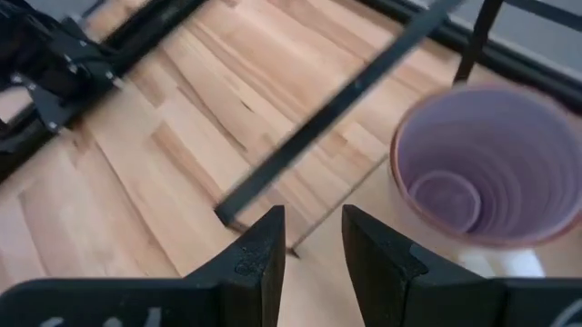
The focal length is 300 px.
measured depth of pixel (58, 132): 0.45 m.
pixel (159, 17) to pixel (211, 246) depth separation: 0.15 m.
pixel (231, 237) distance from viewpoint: 0.32 m.
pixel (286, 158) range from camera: 0.13 m.
